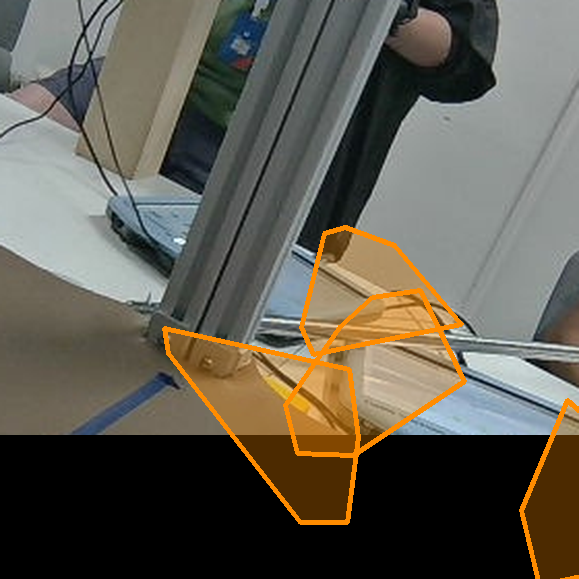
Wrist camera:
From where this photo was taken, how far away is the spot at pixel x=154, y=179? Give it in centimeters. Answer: roughly 138.1 centimetres
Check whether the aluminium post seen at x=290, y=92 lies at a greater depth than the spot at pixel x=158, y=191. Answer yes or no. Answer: no
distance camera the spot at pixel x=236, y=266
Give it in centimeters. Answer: roughly 60.3 centimetres
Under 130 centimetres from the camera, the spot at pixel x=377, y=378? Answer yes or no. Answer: yes
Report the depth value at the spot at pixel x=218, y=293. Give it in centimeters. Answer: roughly 61.0 centimetres
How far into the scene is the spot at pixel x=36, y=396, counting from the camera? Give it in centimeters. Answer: roughly 51.9 centimetres
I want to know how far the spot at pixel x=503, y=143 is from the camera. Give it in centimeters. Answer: roughly 247.8 centimetres
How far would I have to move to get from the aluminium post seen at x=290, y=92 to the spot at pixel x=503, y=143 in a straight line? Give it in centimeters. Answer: roughly 198.0 centimetres
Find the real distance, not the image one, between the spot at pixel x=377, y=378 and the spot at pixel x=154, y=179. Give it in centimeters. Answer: roughly 57.0 centimetres
